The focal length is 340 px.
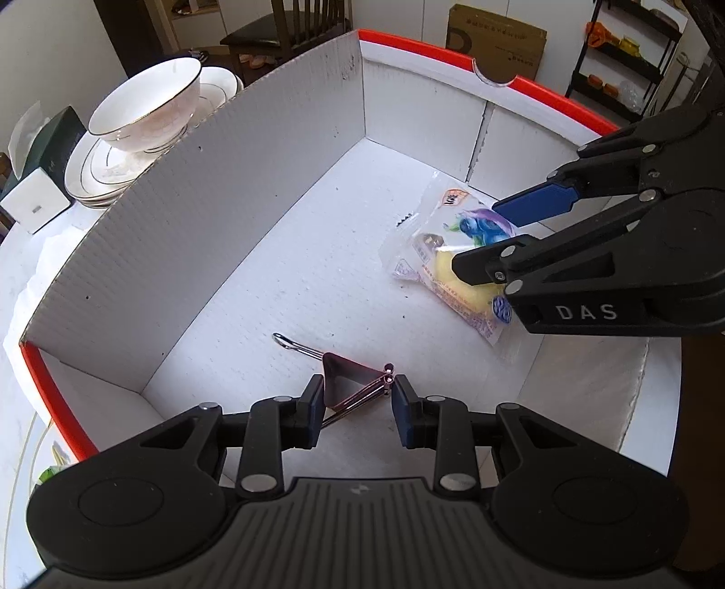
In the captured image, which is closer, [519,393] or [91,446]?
[91,446]

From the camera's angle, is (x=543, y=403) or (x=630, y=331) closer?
(x=630, y=331)

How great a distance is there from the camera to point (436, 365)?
193mm

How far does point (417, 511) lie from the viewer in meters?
0.05

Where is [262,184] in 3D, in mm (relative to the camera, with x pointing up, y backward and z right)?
(75, -202, -62)

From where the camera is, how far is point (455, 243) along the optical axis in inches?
6.85

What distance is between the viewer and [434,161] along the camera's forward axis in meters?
0.25

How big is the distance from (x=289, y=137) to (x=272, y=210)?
2.08 inches

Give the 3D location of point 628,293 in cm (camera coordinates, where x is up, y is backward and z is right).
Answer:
(0.2, -6.3, 6.5)

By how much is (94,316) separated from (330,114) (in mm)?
199

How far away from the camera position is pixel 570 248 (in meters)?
0.10

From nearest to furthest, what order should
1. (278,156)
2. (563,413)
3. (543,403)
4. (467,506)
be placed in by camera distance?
(467,506) < (563,413) < (543,403) < (278,156)

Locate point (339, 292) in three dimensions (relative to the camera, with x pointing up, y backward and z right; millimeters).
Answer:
(6, -214, -12)

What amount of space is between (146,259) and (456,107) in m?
0.21

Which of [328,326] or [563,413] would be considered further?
[328,326]

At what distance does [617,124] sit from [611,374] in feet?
6.03

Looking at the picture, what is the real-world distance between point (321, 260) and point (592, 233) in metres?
0.17

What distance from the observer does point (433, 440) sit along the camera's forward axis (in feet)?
0.33

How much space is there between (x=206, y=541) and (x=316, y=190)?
9.57 inches

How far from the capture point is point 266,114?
0.560 feet

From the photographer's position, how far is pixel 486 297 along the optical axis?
17.2 centimetres

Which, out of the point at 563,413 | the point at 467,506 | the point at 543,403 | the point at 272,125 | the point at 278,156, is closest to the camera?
the point at 467,506

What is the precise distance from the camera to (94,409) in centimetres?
11.1
